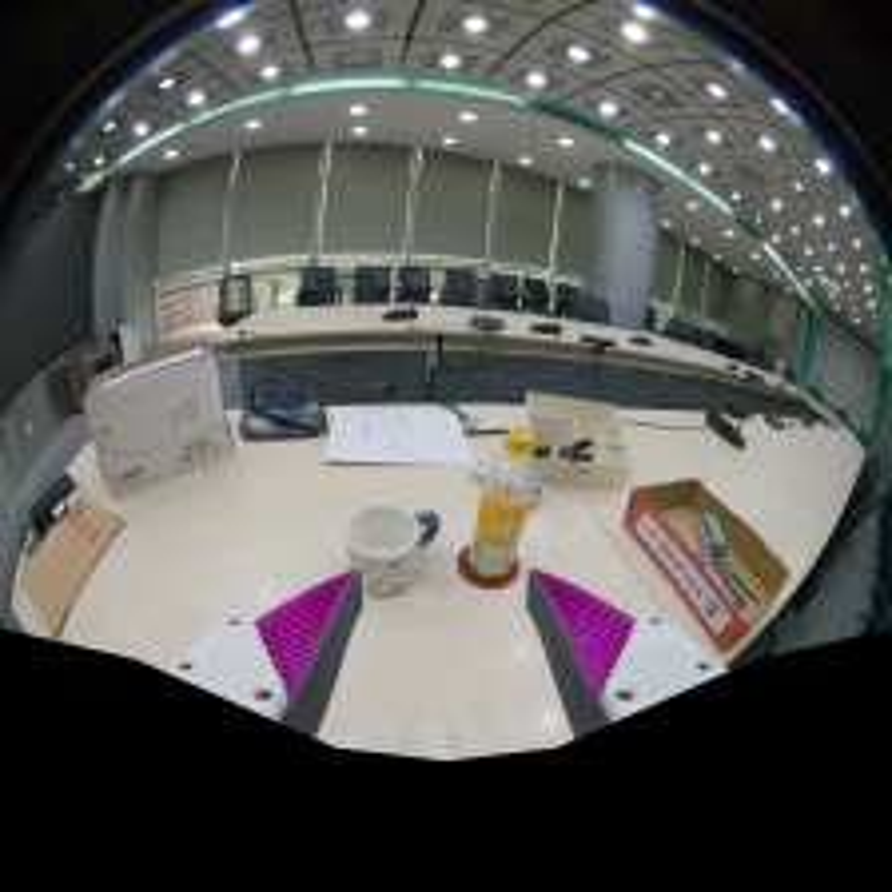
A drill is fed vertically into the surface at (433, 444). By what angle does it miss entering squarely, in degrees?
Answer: 2
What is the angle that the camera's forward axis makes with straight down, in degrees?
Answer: 60
